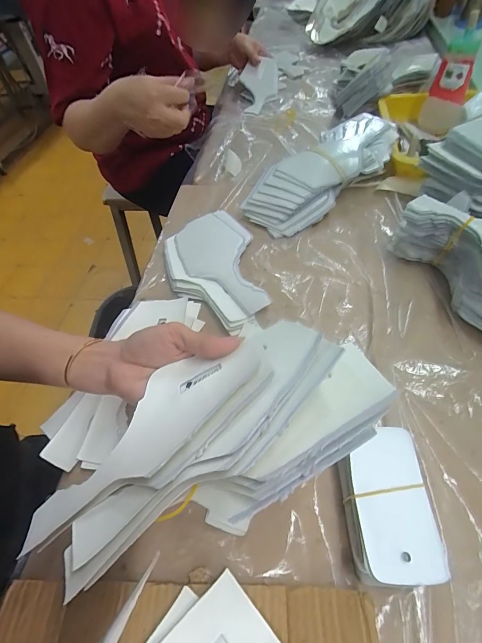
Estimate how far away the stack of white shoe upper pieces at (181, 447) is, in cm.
20.8
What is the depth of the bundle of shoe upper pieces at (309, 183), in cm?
51.7
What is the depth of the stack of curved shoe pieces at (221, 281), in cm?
44.9
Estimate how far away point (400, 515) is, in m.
0.245
